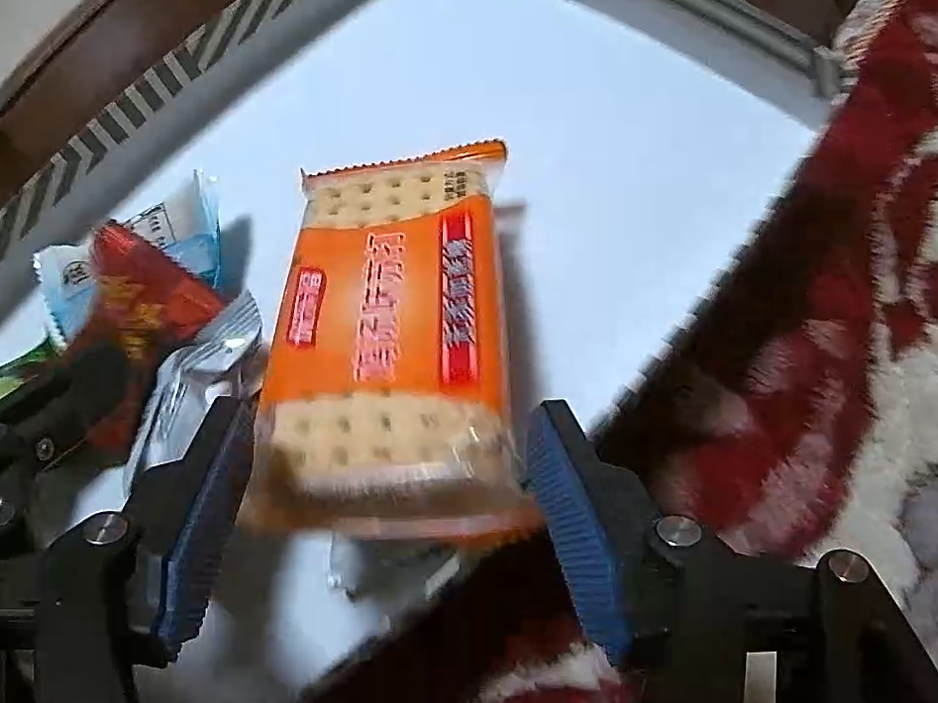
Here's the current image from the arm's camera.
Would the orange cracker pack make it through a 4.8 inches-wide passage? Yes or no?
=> yes
